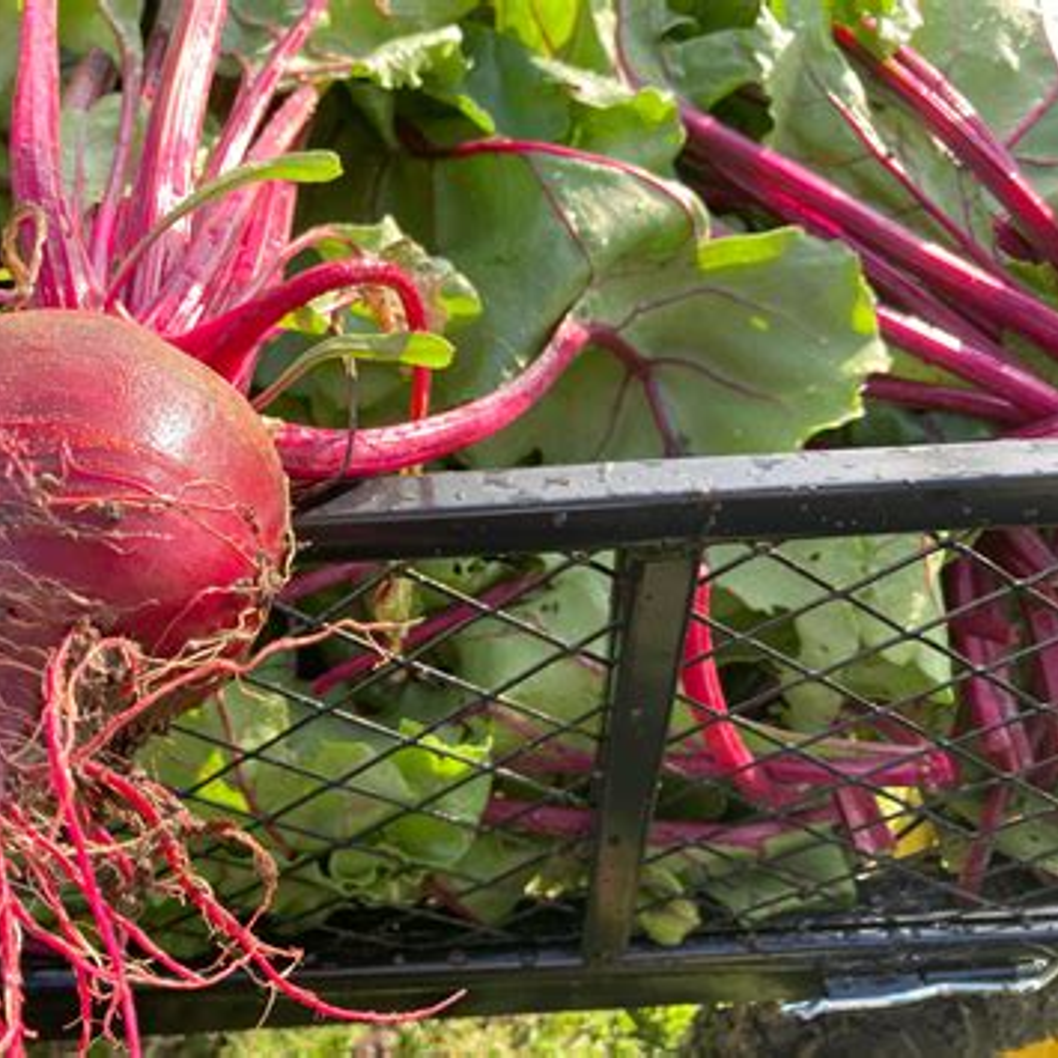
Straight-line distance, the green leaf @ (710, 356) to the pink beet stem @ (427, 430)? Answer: 12.9 centimeters
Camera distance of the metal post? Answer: 70.1 centimeters
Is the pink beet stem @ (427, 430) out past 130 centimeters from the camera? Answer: No
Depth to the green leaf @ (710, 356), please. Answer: 76.4 centimeters
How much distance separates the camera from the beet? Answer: 59.4 centimeters
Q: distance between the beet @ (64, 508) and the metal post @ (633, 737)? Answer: 19.0 centimeters
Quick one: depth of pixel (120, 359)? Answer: 61.2 centimeters
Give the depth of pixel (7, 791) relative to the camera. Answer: 60.6 centimeters
